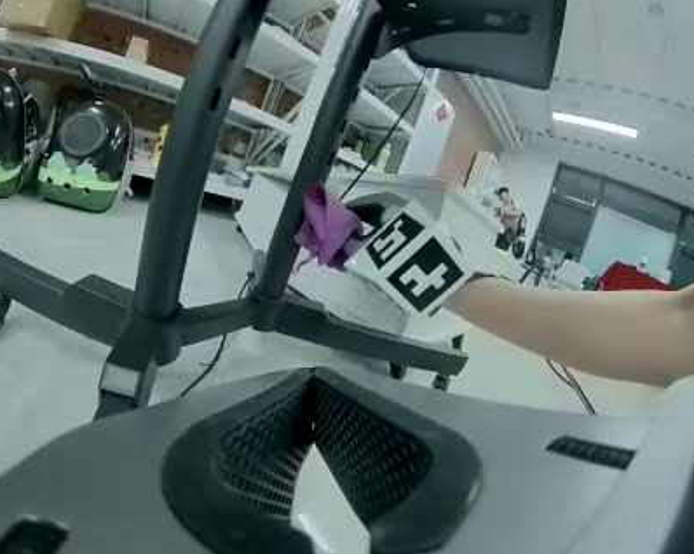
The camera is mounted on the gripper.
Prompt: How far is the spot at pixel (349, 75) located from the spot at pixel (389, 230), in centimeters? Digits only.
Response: 25.5

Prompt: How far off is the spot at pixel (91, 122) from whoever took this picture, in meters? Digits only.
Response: 0.526

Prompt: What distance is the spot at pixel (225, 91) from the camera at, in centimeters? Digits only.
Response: 17.9

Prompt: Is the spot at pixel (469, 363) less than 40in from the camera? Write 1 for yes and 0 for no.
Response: 1

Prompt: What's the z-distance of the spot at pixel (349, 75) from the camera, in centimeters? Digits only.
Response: 30.9

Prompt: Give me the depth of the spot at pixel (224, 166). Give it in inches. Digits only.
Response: 58.3

